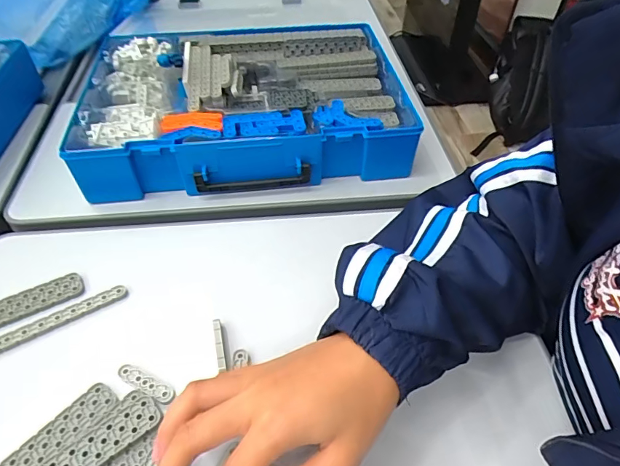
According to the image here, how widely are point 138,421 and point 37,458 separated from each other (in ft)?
0.218

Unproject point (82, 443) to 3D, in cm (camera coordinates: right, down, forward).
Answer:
(-15.3, 14.1, 28.8)

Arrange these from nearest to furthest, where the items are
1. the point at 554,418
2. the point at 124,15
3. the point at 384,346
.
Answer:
the point at 384,346
the point at 554,418
the point at 124,15

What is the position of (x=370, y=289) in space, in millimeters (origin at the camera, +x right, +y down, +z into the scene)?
(38, 35, 268)

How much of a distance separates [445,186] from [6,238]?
442 millimetres

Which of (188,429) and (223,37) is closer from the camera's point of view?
(188,429)

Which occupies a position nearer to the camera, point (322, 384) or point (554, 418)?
point (322, 384)

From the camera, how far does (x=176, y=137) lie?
428 millimetres

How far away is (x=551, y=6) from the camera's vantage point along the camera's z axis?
1.386m

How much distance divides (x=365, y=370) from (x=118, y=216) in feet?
1.046

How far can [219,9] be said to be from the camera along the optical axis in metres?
0.810

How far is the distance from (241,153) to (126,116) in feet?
0.514

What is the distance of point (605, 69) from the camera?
0.205 m

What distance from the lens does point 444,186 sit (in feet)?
1.477

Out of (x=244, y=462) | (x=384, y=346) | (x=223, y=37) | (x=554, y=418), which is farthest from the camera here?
(x=223, y=37)

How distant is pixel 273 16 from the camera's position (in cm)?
76.8

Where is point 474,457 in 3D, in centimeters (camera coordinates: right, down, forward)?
(11.3, 15.5, 29.5)

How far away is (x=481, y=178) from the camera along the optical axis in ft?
1.176

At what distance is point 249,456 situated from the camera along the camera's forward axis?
0.227 metres

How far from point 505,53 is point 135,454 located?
5.392 feet

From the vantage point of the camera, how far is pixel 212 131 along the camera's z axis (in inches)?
17.11

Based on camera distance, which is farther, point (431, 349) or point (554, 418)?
point (554, 418)

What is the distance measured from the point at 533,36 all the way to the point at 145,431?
5.366 ft
